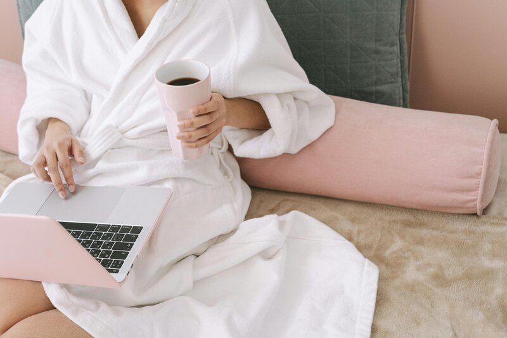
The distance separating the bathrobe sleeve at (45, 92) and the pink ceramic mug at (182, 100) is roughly 0.42 m.
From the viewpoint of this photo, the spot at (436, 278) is 1.32 m away.
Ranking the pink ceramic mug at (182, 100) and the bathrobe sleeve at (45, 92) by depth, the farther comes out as the bathrobe sleeve.
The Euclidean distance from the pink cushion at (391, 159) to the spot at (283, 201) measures 0.22 m.
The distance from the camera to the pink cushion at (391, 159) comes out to 1.42 m.
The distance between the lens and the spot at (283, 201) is 1.52 m.
